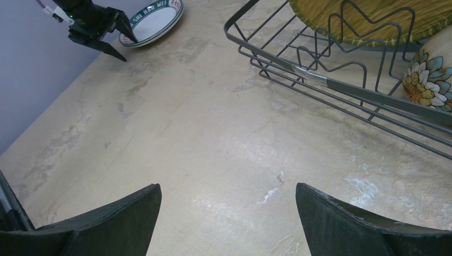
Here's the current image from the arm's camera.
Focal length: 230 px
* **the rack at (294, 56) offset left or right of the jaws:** right by 11.4 centimetres
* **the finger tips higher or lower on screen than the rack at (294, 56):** lower
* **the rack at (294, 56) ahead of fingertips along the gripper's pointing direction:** 28.5 centimetres
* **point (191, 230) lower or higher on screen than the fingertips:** lower
